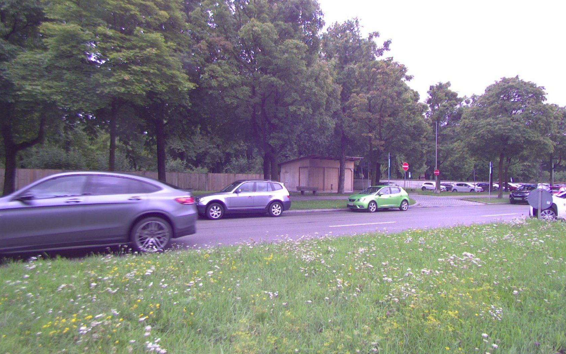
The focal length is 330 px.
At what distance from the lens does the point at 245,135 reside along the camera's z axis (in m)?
23.7

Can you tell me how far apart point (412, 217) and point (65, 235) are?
11723 mm

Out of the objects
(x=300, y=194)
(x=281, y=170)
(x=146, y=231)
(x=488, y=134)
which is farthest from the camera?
(x=281, y=170)

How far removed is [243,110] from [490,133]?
939 inches

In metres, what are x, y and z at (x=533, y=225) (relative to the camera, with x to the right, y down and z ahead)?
(6.80, 1.26, 8.61)

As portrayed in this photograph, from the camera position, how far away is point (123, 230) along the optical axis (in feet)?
21.1

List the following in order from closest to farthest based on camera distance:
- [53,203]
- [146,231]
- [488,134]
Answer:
[53,203] → [146,231] → [488,134]

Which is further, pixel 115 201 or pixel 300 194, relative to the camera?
pixel 300 194

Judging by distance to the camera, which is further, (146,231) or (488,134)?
(488,134)

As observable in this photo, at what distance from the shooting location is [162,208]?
6702 millimetres

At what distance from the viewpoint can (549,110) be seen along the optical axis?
90.6 feet

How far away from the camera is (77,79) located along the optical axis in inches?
491

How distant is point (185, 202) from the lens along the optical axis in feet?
22.8

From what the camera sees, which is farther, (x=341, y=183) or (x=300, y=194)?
(x=341, y=183)

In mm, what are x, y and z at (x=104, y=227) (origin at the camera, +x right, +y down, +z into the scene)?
(-3252, 885, 6202)

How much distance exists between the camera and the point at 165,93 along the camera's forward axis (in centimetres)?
1364

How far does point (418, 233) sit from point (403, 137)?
575 inches

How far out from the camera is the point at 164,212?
6.75 meters

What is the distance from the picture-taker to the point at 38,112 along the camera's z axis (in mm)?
19305

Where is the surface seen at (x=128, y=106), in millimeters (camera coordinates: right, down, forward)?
(-7719, -3408, 16938)

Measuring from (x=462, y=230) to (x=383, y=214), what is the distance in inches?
277

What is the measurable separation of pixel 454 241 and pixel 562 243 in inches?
74.1

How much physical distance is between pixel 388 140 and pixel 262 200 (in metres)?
11.7
